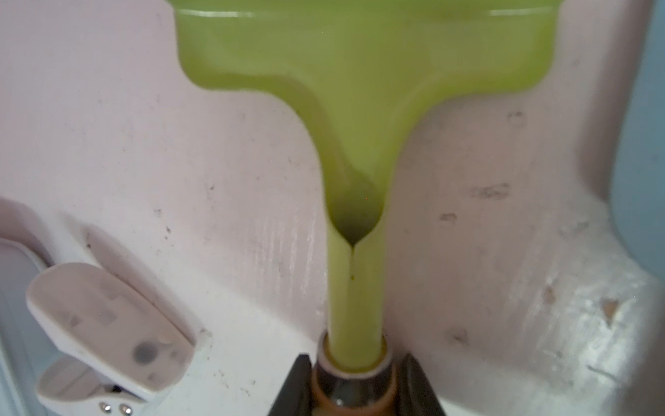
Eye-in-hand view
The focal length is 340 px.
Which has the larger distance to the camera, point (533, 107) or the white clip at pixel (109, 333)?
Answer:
white clip at pixel (109, 333)
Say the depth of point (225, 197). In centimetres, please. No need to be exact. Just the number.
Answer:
10
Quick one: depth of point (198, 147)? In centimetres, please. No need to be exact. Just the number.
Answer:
10
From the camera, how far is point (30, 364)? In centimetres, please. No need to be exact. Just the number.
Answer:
15
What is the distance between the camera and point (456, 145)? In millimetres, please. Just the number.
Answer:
74
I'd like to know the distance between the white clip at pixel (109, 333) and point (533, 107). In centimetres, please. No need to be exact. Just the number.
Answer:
14
